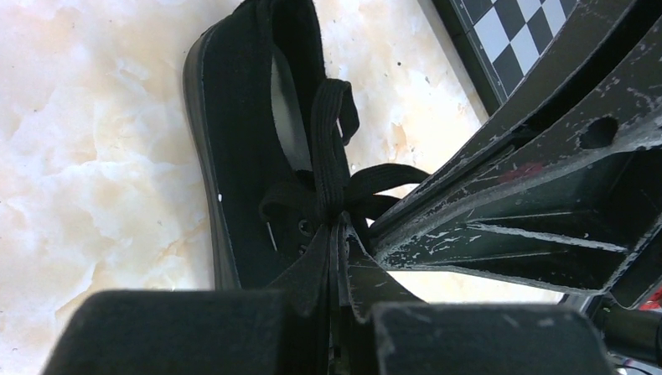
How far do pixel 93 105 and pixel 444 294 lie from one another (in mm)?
282

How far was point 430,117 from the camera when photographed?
0.971ft

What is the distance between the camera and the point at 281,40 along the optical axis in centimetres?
18.1

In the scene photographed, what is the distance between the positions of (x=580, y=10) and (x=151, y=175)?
0.628 feet

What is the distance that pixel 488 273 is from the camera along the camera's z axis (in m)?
0.130

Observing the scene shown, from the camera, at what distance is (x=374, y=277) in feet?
0.308

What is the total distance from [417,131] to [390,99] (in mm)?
36

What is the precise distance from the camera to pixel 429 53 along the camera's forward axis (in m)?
0.295

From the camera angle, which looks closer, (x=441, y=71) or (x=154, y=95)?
(x=154, y=95)

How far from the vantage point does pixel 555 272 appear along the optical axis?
127mm

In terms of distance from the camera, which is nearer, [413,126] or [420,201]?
[420,201]

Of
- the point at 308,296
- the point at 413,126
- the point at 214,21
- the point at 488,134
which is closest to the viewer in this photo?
the point at 308,296

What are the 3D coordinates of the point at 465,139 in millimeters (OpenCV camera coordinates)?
(120, -43, 320)

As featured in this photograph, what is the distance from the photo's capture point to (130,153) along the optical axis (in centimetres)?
18.2

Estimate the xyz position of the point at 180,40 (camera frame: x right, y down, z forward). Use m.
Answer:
(-0.081, -0.079, 0.194)

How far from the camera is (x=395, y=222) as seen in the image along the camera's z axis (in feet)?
0.420

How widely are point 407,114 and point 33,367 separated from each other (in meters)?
0.266

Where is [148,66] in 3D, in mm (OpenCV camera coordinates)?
(-94, -62, 186)

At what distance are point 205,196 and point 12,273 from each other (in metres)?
0.088

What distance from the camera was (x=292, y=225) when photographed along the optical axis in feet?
0.566

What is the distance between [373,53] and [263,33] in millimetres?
123

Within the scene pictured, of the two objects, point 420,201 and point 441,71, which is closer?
point 420,201

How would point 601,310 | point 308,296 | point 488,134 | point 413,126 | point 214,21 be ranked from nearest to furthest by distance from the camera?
point 308,296, point 488,134, point 214,21, point 413,126, point 601,310
